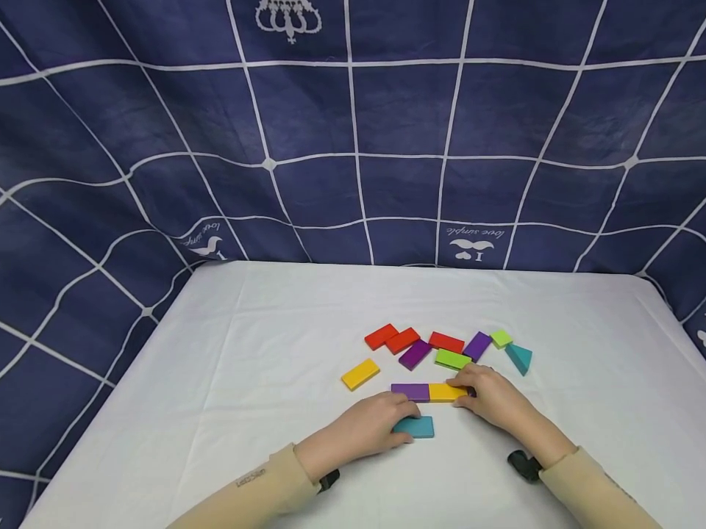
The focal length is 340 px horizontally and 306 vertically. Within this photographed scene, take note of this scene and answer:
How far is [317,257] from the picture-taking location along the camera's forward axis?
789 millimetres

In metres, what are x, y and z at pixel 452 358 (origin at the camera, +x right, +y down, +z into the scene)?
(0.173, 0.182, 0.575)

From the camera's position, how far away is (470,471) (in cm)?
44.0

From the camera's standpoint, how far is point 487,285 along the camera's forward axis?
0.693 meters

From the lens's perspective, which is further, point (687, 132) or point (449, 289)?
point (449, 289)

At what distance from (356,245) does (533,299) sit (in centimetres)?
38.7

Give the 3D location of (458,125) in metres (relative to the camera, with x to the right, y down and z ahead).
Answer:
(0.165, -0.242, 0.518)

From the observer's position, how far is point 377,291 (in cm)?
70.7

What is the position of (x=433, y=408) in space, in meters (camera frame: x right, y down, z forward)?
(0.127, 0.250, 0.519)

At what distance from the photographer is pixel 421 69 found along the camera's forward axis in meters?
0.464

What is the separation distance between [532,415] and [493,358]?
16.4 cm

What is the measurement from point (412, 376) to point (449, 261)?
0.322 meters

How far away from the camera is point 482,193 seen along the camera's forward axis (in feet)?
1.972

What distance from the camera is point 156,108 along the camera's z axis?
571 mm

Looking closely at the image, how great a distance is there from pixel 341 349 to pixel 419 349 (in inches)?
5.49

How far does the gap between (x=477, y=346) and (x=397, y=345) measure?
14.2cm

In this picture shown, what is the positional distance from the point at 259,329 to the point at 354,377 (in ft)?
0.724

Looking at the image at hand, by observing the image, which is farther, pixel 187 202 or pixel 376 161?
pixel 187 202

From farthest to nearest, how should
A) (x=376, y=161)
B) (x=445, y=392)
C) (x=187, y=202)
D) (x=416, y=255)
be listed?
1. (x=416, y=255)
2. (x=187, y=202)
3. (x=376, y=161)
4. (x=445, y=392)

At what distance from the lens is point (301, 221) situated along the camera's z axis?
68.1 cm

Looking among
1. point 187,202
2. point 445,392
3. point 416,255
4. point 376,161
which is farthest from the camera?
point 416,255

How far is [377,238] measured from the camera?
0.735m

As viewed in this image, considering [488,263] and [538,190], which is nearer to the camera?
[538,190]
